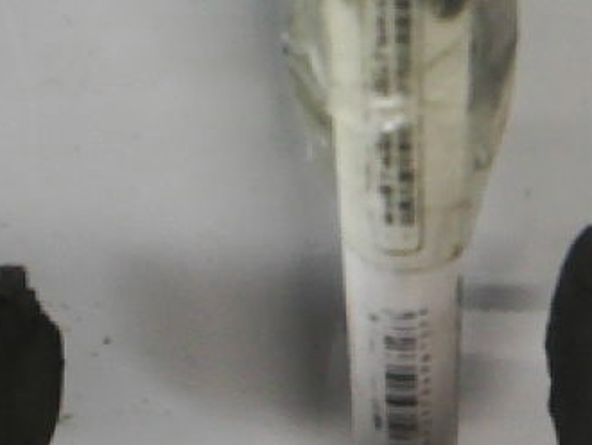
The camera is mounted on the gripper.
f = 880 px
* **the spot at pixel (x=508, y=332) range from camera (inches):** 6
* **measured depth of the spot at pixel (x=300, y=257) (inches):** 5
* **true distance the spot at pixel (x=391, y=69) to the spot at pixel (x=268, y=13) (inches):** 1
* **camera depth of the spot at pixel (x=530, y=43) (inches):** 5
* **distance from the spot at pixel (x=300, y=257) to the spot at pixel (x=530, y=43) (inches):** 2
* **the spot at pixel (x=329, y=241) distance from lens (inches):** 5
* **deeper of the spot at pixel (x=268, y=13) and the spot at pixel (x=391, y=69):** spot at pixel (x=268, y=13)
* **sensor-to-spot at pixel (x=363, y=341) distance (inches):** 4
